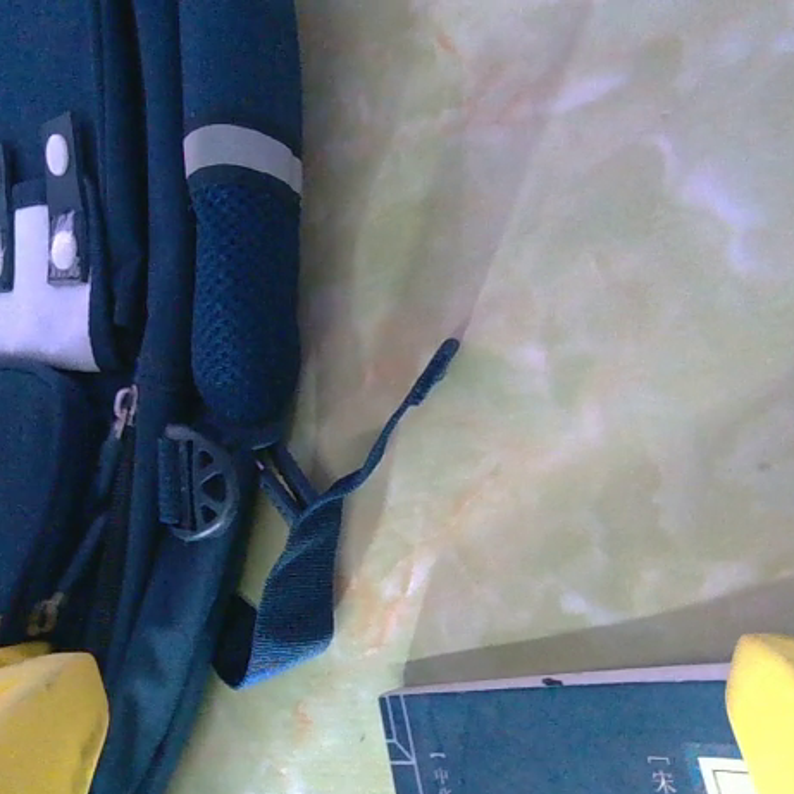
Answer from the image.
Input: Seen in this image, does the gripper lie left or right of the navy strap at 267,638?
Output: right
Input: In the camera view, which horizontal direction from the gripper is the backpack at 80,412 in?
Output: left
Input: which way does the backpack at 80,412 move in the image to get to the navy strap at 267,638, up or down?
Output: down
